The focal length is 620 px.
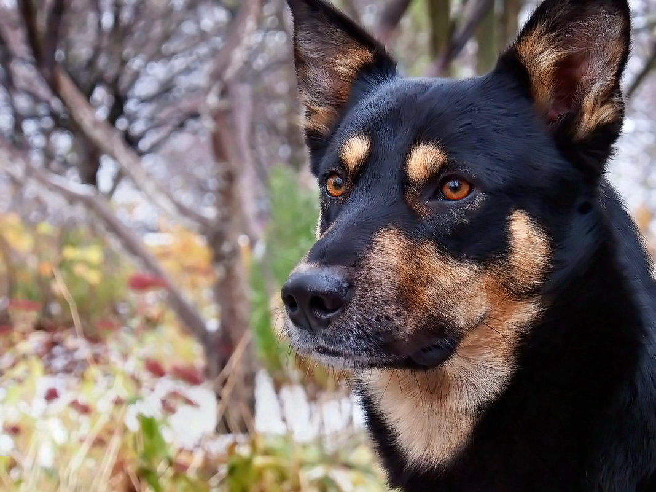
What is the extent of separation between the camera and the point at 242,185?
13.1 feet

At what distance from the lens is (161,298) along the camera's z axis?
5062mm

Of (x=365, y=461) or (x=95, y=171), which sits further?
(x=95, y=171)

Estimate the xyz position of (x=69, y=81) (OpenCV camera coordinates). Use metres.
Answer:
(-1.53, -0.97, 3.68)

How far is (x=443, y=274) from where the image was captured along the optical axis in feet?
5.71

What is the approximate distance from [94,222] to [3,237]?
9.51 feet

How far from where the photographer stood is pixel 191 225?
4.04 m

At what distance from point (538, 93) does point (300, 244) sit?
8.68 feet

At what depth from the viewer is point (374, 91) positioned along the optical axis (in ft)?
7.25

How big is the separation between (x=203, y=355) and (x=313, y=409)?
35.6 inches

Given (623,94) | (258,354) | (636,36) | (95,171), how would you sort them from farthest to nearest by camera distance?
(95,171) → (636,36) → (258,354) → (623,94)

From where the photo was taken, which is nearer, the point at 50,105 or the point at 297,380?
the point at 297,380

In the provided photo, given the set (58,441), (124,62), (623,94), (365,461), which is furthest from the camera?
(124,62)

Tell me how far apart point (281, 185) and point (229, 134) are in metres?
1.14

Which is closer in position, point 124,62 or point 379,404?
point 379,404

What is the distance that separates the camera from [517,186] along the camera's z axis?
5.85 feet

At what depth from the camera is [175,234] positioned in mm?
7621

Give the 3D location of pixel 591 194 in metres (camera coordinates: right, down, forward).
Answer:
(0.77, -0.15, 1.82)

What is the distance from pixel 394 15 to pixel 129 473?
10.0ft

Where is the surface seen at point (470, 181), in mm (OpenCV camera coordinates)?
(410, -186, 1793)

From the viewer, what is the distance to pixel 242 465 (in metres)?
2.83

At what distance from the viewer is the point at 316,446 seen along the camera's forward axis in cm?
351

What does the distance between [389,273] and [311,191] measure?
3.33 m
